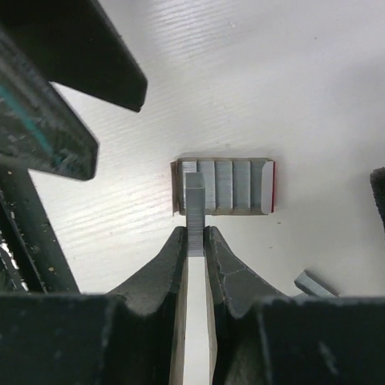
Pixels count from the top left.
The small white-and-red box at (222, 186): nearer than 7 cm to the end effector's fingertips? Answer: no
